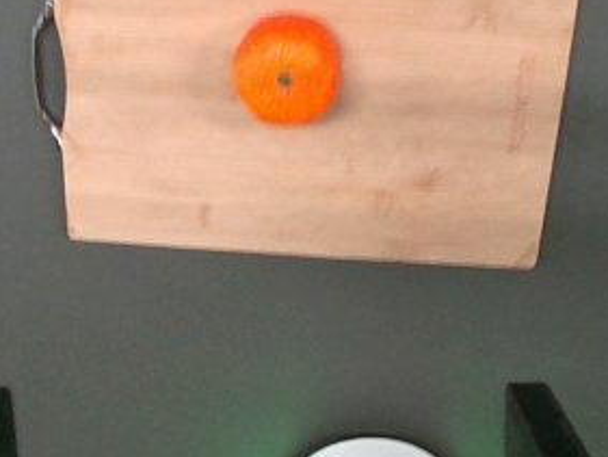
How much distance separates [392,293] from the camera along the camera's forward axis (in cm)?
61.8

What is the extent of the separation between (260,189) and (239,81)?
0.105m

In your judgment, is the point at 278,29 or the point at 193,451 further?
the point at 193,451

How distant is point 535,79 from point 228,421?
0.352 meters

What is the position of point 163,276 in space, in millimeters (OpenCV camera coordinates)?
(-102, 33, 621)

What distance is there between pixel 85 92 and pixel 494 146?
0.273m

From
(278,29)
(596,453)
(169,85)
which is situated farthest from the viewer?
(596,453)

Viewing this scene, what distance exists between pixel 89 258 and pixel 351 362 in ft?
0.683

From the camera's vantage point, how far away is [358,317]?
628 millimetres

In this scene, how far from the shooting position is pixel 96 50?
53.7 centimetres

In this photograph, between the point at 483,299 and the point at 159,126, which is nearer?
the point at 159,126

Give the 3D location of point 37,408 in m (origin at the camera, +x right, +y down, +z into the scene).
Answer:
(-0.208, 0.139, 0.681)

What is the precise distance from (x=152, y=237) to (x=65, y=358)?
0.134m

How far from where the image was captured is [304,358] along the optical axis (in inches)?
25.43

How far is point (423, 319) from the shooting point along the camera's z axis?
626 millimetres

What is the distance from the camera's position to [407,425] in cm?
66.9

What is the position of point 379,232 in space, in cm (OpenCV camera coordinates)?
(5.2, 0.2, 58.4)

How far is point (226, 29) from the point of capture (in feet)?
1.725

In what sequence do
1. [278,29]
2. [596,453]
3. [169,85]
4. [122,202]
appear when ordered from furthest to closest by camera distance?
[596,453] > [122,202] > [169,85] > [278,29]

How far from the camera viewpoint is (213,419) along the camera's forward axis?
67.6cm

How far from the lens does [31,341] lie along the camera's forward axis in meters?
0.653

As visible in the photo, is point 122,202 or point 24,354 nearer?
point 122,202

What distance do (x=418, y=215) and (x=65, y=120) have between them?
9.73 inches
